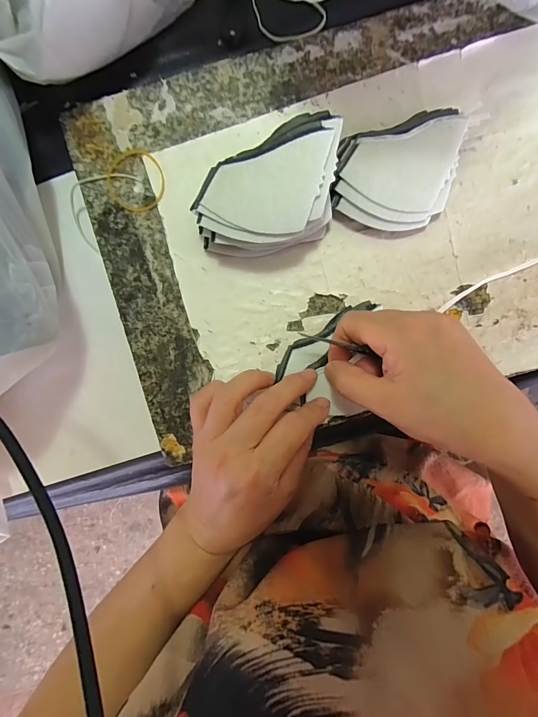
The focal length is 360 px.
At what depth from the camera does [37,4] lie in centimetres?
21.2

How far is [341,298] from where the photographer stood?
0.944 ft

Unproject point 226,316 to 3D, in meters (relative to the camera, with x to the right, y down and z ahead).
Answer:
(-0.035, -0.034, 0.291)

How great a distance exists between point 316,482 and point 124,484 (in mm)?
240

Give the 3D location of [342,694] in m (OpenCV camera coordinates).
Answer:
(0.039, 0.179, 0.189)

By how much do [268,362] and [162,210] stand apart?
0.487ft

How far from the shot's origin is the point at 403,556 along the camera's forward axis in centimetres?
24.8

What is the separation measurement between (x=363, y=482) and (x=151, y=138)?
0.354 m

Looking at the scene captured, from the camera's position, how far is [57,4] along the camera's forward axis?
8.66 inches

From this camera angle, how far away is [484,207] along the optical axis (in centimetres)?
28.2

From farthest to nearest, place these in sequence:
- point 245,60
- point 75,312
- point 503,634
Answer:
1. point 75,312
2. point 245,60
3. point 503,634

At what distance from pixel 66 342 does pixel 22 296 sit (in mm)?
83

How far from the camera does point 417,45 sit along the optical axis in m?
0.271

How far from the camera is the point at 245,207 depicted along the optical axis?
0.782 feet

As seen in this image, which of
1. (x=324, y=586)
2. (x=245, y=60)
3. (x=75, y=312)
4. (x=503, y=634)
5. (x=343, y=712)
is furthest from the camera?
(x=75, y=312)

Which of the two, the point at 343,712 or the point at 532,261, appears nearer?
the point at 343,712

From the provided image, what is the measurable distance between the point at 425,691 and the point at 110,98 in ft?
1.440

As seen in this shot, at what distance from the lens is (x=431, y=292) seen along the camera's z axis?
28.8cm

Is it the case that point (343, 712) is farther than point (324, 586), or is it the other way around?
point (324, 586)

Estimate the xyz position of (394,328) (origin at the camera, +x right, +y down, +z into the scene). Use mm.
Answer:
(76, -18, 214)

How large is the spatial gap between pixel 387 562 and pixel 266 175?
0.912ft

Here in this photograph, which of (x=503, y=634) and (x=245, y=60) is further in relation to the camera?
(x=245, y=60)

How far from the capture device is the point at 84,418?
1.088 ft
